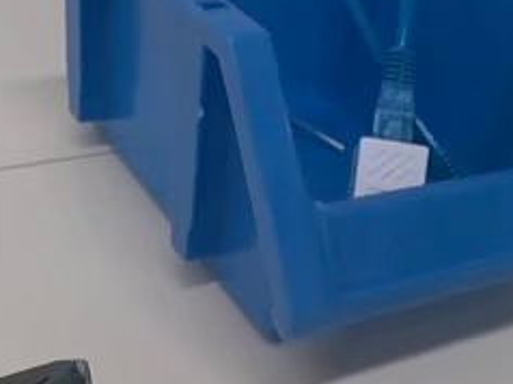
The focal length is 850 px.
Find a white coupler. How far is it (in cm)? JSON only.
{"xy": [386, 167], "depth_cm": 24.5}
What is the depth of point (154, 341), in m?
0.220
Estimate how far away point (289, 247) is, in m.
0.189
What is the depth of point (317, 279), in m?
0.192
